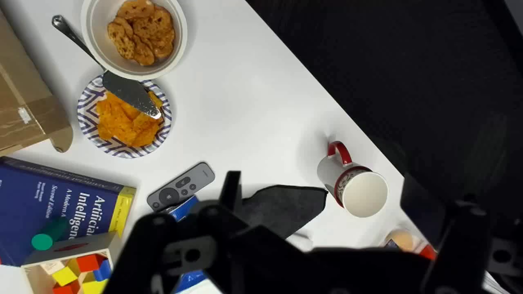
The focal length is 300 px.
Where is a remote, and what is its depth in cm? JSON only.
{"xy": [197, 178], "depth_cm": 60.2}
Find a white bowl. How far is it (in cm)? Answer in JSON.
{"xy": [126, 68], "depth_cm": 49.0}
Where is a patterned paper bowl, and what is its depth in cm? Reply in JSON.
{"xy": [113, 147], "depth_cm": 53.7}
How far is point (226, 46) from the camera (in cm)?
55.4
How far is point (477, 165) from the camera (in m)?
1.723
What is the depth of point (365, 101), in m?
1.469
